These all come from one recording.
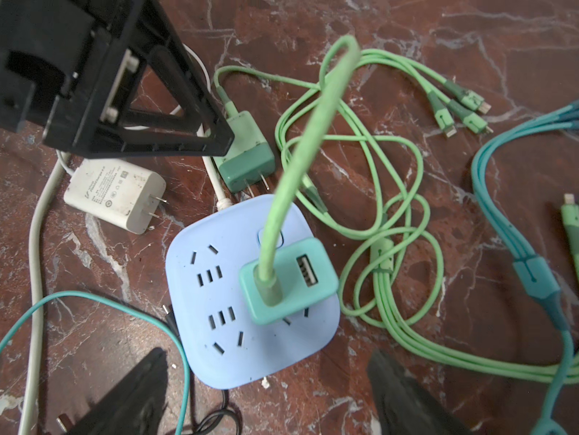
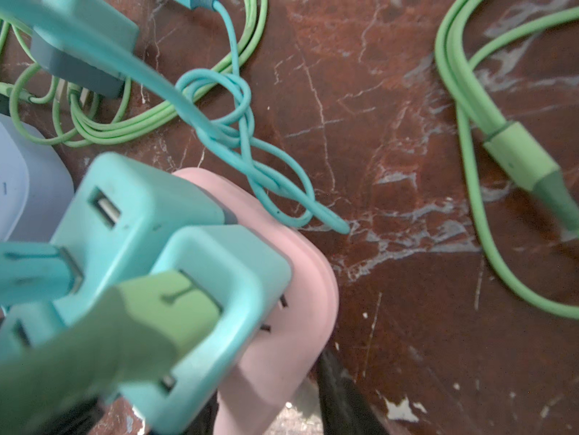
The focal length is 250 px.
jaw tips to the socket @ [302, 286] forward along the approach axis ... 8 mm
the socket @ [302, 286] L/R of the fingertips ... right
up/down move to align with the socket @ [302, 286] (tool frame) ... 26 mm up
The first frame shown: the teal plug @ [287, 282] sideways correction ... 11 mm right
